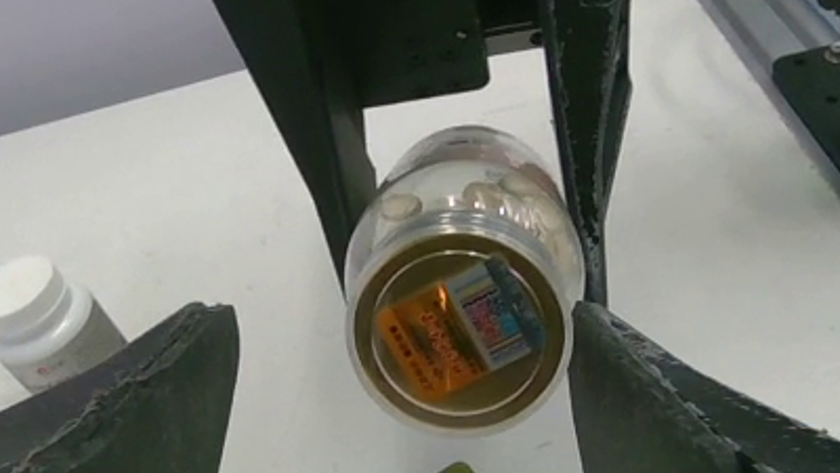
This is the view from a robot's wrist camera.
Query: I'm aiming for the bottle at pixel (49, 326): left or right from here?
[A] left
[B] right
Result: A
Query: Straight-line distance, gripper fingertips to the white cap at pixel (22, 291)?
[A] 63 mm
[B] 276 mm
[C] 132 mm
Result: B
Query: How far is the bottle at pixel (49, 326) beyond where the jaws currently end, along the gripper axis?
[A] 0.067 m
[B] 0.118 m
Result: B
